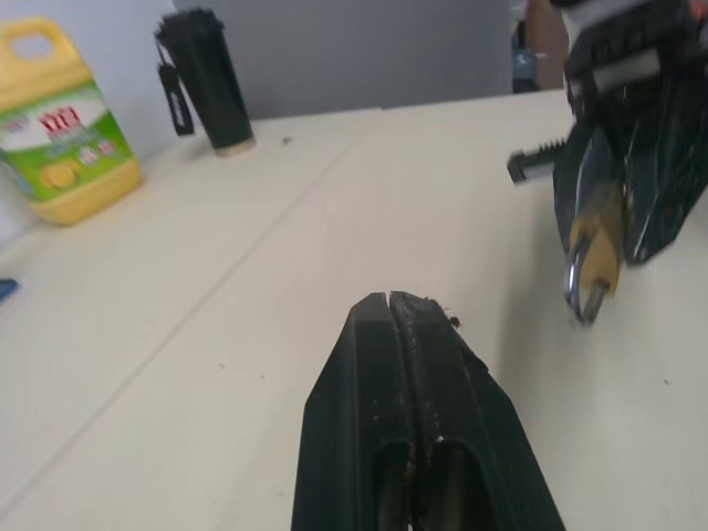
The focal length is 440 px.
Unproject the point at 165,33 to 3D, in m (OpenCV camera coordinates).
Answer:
(-0.244, -0.305, 0.560)

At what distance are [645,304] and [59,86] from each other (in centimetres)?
64.6

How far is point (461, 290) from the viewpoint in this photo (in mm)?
285

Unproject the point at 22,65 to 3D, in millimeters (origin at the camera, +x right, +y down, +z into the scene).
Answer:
(-392, -241, 511)

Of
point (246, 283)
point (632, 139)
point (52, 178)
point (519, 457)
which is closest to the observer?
point (519, 457)

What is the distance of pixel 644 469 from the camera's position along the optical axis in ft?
0.570

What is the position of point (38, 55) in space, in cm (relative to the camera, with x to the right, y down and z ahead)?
(-41.2, -27.9, 56.3)

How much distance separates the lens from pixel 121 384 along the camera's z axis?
0.287 meters

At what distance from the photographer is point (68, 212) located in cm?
56.0

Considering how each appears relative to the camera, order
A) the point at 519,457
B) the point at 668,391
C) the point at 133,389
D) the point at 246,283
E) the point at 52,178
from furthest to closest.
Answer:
1. the point at 52,178
2. the point at 246,283
3. the point at 133,389
4. the point at 668,391
5. the point at 519,457

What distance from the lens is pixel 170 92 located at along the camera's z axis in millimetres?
613

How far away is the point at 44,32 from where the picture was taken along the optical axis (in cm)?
53.3

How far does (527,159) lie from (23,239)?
2.061 ft

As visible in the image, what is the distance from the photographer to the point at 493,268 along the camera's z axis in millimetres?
295

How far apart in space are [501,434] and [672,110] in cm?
14.4

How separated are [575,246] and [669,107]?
70 mm

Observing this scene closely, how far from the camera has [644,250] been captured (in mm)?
123

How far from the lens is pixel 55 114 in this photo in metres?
0.528

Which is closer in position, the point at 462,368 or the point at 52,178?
the point at 462,368

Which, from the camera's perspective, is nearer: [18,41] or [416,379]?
[416,379]

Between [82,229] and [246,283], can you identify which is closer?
[246,283]

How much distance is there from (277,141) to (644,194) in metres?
0.593

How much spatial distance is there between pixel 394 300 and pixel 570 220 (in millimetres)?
81
